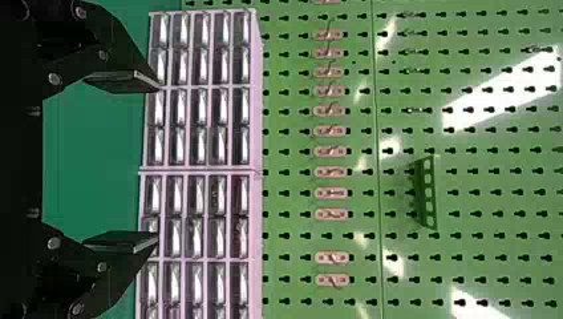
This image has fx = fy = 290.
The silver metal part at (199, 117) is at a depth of 554 millimetres.
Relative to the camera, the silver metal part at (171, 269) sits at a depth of 527 millimetres.
